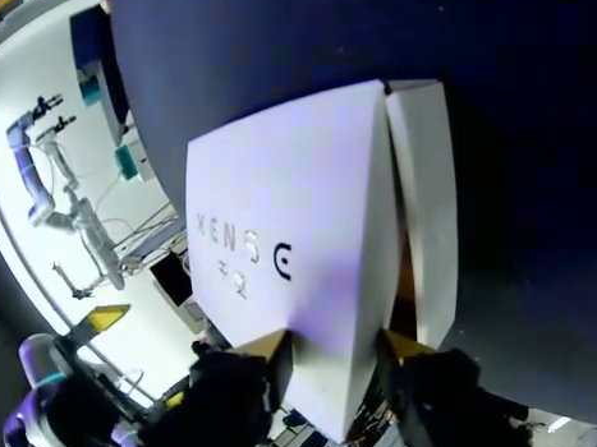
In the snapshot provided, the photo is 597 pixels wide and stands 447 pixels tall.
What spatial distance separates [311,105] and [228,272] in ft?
0.378

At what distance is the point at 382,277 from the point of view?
94mm

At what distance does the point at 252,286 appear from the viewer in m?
0.140

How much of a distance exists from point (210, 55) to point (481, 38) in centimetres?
20.3

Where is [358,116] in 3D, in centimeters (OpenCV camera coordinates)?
(1.9, -3.4, 7.9)

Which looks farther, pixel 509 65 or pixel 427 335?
pixel 427 335

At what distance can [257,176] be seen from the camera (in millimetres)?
129

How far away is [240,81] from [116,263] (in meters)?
1.717

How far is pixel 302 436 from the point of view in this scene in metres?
3.645

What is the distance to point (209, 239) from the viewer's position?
0.196m

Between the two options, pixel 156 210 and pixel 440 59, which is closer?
pixel 440 59

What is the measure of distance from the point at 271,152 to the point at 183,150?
297mm

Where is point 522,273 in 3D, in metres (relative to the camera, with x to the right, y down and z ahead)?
(0.105, 0.024, 0.093)

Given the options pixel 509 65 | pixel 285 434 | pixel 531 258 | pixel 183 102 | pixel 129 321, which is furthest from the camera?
pixel 285 434

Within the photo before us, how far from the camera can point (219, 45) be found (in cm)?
17.1

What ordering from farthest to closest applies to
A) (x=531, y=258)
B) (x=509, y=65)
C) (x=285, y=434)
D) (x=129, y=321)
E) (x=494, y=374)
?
1. (x=285, y=434)
2. (x=129, y=321)
3. (x=494, y=374)
4. (x=531, y=258)
5. (x=509, y=65)

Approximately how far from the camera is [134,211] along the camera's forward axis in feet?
8.476

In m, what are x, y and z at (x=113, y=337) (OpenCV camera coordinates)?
(-2.404, 1.397, 2.569)

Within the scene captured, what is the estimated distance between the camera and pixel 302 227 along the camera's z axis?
0.106 meters

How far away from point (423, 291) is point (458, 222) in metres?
0.041

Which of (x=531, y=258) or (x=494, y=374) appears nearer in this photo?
(x=531, y=258)

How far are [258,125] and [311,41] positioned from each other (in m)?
0.053

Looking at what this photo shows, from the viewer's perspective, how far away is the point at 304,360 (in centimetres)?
11.6
